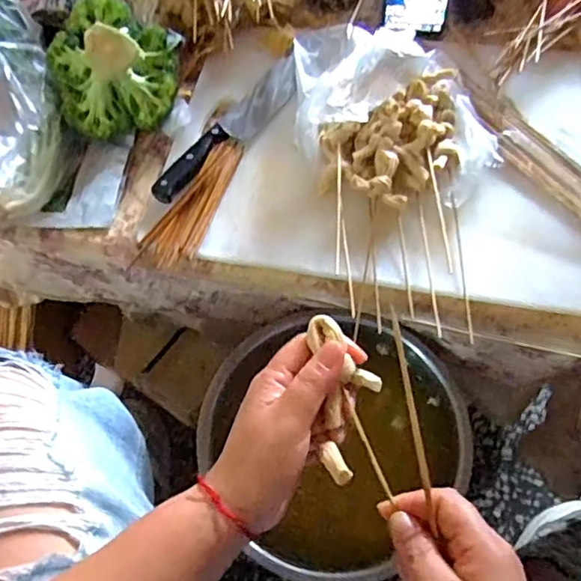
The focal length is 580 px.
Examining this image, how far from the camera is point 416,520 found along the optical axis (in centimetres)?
32.5

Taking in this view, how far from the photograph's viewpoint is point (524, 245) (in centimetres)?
54.4

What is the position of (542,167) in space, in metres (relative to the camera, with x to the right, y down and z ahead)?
(0.239, -0.117, 0.555)

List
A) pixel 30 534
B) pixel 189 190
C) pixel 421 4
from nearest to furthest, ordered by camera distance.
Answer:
pixel 30 534 < pixel 189 190 < pixel 421 4

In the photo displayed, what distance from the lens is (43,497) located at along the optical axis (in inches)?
16.57

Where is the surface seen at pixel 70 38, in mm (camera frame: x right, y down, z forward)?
(-225, -257, 595)

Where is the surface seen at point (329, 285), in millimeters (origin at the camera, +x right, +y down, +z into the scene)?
(36, -5, 546)

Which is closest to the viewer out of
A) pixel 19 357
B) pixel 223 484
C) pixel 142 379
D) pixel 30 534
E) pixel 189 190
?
pixel 223 484

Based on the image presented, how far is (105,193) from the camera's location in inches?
23.23

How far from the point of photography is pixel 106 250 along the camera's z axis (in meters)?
0.579

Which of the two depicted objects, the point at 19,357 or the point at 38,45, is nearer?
the point at 19,357

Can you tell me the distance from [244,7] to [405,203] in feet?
1.054

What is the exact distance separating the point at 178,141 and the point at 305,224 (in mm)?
176

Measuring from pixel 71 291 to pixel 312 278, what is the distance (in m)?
0.340

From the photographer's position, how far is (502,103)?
0.599 meters

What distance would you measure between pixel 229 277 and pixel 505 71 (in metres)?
0.366

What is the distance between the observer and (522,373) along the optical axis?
0.620 metres

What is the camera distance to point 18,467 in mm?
424

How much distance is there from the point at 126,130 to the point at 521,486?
0.719 metres

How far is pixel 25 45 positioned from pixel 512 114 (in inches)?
20.06

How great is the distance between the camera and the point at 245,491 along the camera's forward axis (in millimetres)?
319

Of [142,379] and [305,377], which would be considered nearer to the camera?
[305,377]

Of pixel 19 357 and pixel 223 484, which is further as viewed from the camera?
pixel 19 357
